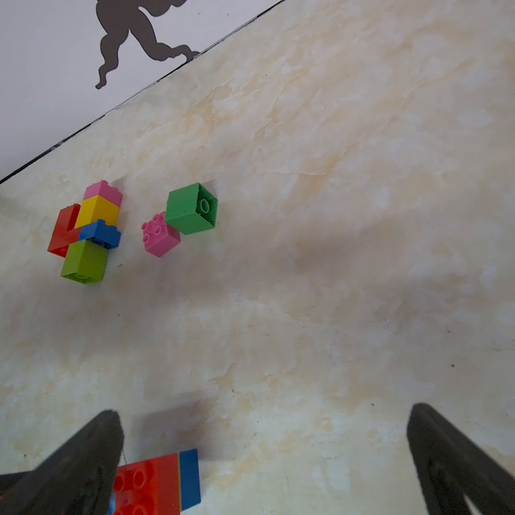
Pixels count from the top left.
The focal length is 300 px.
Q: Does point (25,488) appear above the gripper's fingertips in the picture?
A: No.
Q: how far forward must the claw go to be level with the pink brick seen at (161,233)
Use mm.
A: Still 217 millimetres.
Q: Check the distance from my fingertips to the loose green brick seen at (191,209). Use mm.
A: Estimated at 218 millimetres.
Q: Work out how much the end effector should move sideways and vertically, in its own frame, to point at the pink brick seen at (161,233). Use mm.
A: Go 107 millimetres left and 29 millimetres down.
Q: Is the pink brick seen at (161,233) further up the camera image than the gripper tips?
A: Yes.
